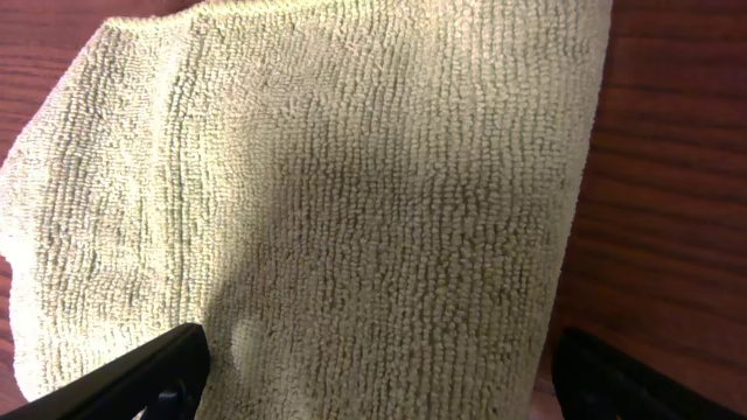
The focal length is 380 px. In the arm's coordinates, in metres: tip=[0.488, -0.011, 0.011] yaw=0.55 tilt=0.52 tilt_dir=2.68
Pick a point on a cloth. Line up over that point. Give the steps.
Cloth: pixel (292, 173)
Where the gripper would land: (372, 344)
Offset right in the picture ≈ -0.020 m
Offset up in the picture ≈ 0.043 m
Picture right, in the arm's axes = (cos(yaw), sin(yaw)) = (cos(0.55), sin(0.55)) = (0.853, 0.523)
Picture up, in the arm's axes = (-sin(yaw), cos(yaw)) = (-0.523, 0.853)
Move = offset right × picture right + offset up × picture up = -0.020 × (0.853, 0.523) + 0.043 × (-0.523, 0.853) = (-0.040, 0.026) m
Goal = tip + move = (0.488, -0.011) + (-0.040, 0.026) = (0.448, 0.015) m
Distance to move = √((-0.040)² + 0.026²) = 0.048 m
Already lined up (within 0.02 m)? 0.048 ≥ 0.02, so no
